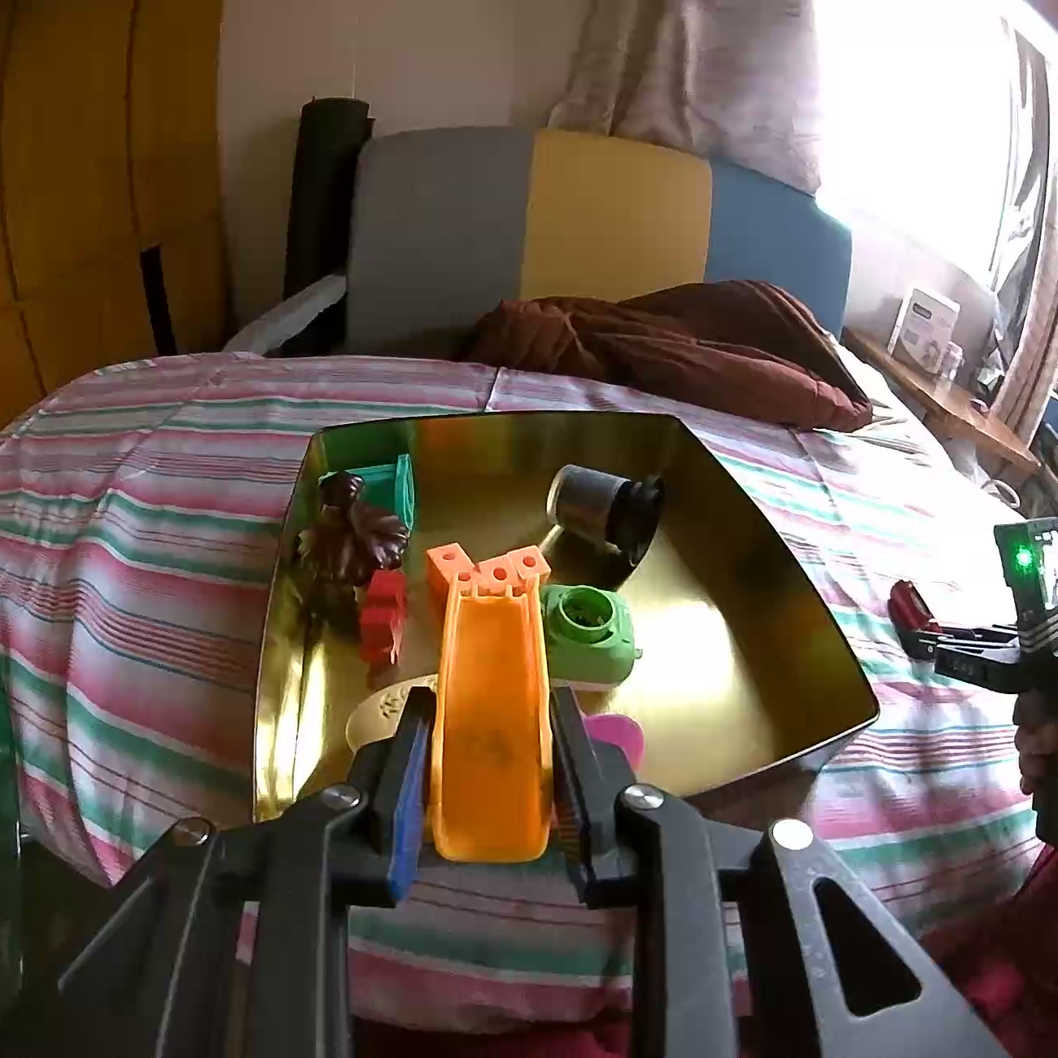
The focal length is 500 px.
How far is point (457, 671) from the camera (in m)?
0.121
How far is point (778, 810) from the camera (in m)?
0.197
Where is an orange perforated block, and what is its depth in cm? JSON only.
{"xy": [448, 563], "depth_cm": 27.1}
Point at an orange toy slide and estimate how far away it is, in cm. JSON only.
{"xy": [489, 791], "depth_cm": 10.0}
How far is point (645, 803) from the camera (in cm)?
7.5
